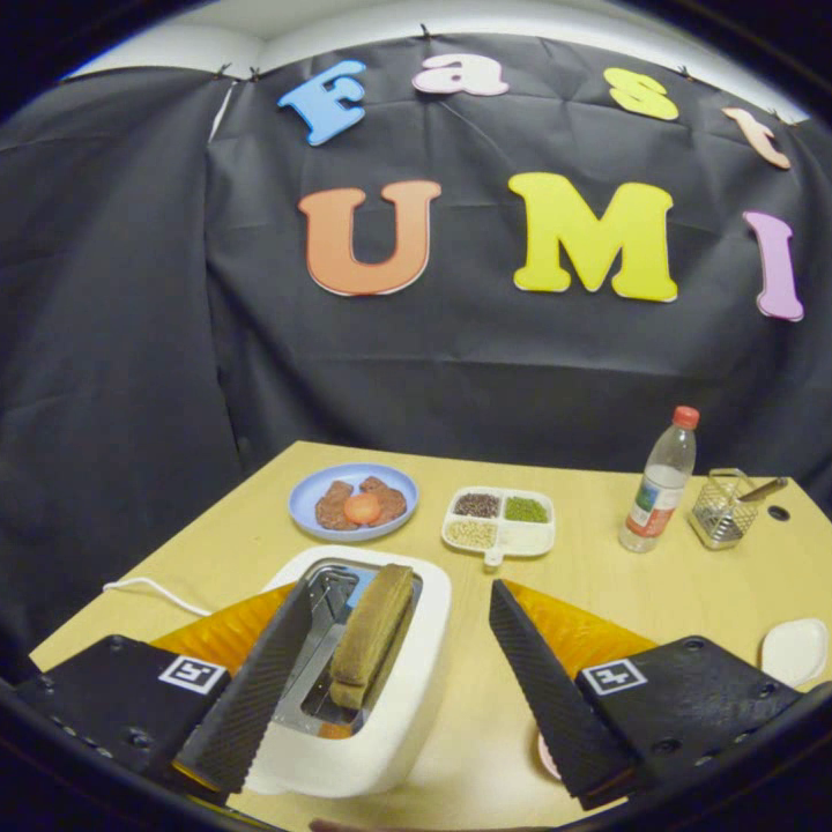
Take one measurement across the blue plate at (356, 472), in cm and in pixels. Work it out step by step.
Physical span ≈ 20.3 cm
Edge pixels: (289, 502), (416, 502)
Span in the image = 416 − 289 = 127 px
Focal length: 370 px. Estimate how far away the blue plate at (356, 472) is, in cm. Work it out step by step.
Distance = focal length × physical span / span in the image = 370 × 20.3 / 127 = 59.1 cm
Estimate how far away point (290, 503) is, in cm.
53.3
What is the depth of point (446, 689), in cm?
26.1
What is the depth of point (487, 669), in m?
0.283
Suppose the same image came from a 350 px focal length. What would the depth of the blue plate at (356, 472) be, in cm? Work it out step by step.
Distance = focal length × physical span / span in the image = 350 × 20.3 / 127 = 55.9 cm
